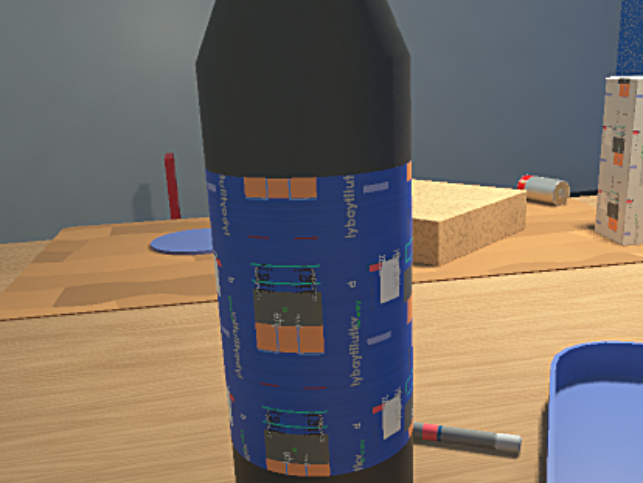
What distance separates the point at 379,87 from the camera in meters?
0.220

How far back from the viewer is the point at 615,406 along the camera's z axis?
356mm

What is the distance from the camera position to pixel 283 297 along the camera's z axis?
230mm

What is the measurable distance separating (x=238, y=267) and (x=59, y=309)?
37.3 centimetres

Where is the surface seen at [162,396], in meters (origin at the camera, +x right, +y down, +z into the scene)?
(-0.094, 0.092, 0.401)

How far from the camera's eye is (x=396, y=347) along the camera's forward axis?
247 mm

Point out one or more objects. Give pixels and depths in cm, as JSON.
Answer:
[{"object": "coaster", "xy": [184, 243], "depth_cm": 73.9}, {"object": "battery", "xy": [545, 190], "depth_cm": 85.5}]

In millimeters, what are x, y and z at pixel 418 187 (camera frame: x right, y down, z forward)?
(113, -63, 786)

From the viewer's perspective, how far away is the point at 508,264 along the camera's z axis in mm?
622

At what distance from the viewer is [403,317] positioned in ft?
0.817

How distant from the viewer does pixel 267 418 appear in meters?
0.245

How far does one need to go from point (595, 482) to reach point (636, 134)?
44.2 centimetres

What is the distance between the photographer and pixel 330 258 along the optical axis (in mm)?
225
